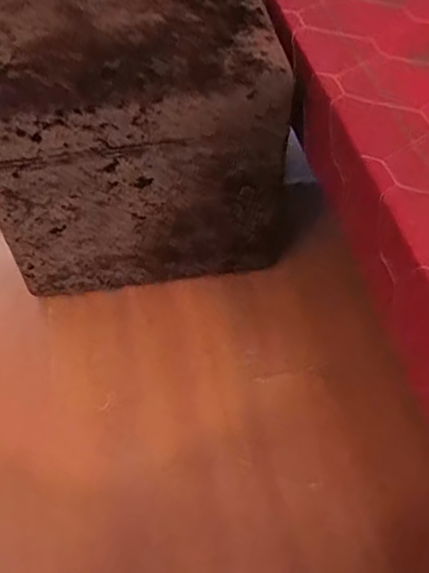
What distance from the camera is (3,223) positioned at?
2.647 ft

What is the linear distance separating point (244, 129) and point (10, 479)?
580 mm

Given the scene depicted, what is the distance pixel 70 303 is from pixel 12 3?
1.419ft

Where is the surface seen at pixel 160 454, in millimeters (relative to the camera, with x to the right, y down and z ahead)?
(-76, 235, 817)

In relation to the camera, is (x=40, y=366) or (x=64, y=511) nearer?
(x=64, y=511)

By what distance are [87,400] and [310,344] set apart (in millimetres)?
373

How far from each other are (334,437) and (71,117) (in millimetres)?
544

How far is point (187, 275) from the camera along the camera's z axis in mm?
939

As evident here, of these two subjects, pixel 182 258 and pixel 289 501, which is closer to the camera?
pixel 289 501

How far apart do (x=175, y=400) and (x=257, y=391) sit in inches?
4.66

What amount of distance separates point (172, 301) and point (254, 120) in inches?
12.29

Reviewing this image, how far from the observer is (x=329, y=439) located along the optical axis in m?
0.81

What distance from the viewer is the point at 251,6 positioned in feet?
2.55

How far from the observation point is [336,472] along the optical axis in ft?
2.63

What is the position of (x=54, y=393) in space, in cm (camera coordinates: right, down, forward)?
(-23.8, 15.9, 87.3)

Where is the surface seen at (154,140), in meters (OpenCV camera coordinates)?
(-0.074, -0.182, 0.723)

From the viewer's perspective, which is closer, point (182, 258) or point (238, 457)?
point (238, 457)

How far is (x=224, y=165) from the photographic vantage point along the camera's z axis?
776mm

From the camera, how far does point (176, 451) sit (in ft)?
2.67

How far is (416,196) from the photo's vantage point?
574mm

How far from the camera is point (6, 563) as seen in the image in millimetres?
777
